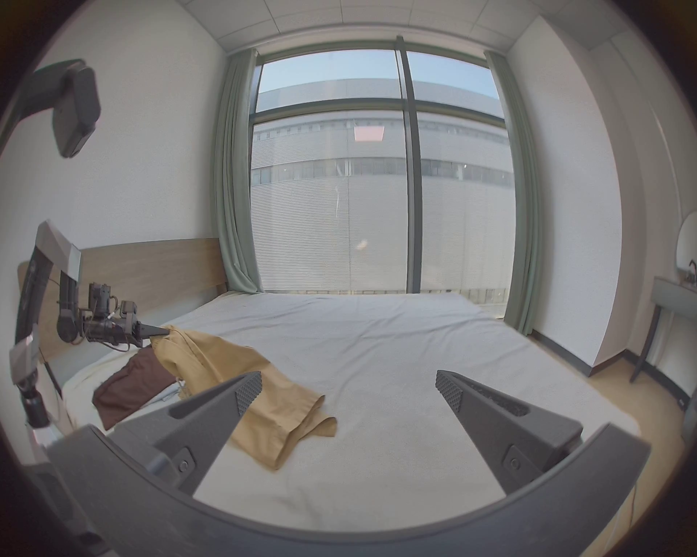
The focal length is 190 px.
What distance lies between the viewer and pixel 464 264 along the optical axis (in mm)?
1409

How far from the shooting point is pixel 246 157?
1.274 metres

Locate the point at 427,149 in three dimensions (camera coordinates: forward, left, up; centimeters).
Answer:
(127.7, -64.2, 105.4)

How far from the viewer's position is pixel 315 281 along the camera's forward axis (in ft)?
5.300

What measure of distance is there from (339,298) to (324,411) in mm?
948

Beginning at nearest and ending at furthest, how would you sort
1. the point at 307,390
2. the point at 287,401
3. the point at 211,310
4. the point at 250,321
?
the point at 287,401 < the point at 307,390 < the point at 250,321 < the point at 211,310

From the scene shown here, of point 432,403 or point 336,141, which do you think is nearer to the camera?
point 432,403

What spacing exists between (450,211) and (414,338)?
1.126m

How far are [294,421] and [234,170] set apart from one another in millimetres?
1694

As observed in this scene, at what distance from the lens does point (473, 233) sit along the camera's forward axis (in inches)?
53.42

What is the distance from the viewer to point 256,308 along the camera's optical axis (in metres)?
1.125

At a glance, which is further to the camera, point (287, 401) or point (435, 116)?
point (435, 116)

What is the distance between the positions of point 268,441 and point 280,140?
1.980m

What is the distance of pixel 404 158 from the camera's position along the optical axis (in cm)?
137.9

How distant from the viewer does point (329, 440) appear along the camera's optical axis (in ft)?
1.086

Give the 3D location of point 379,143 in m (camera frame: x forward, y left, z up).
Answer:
(1.368, -0.261, 1.137)

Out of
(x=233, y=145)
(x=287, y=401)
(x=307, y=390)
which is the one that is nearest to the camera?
(x=287, y=401)

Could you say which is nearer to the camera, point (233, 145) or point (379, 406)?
point (379, 406)

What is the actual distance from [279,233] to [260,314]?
0.811 m

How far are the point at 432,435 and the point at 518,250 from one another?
1.608 m

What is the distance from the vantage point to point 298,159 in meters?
1.433

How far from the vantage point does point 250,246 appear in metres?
1.409

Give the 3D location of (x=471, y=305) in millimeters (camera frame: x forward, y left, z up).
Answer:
(1100, -813, -180)
